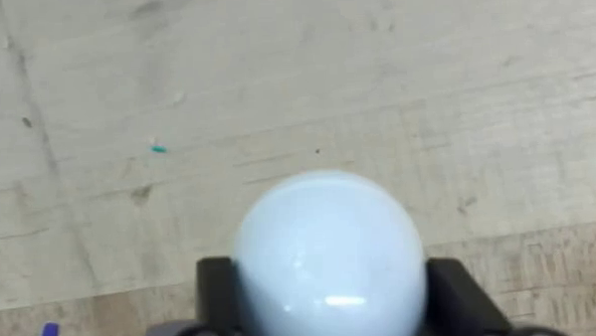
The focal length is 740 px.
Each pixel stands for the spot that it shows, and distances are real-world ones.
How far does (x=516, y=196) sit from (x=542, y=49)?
0.04 m

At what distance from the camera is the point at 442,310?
160 mm

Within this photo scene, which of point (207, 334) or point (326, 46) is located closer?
point (207, 334)

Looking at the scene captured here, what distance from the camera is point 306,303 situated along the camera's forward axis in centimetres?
15.1

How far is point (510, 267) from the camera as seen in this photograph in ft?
0.78

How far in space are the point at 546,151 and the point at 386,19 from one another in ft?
0.21

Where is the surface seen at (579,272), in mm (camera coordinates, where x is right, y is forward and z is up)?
(84, 235, -32)

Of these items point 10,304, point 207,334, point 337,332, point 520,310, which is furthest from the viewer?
point 10,304

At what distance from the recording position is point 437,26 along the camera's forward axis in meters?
0.24

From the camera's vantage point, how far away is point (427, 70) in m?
0.24

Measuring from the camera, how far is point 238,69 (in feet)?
0.82

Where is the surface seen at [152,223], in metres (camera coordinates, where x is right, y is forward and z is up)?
(-0.051, 0.254, -0.019)

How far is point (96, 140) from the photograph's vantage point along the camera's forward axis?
257 mm

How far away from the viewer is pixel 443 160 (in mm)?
241

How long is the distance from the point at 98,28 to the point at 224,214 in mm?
80

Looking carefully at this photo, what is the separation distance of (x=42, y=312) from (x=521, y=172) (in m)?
0.17

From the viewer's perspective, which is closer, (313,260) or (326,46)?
(313,260)

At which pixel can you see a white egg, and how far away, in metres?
(335, 280), 0.152 metres
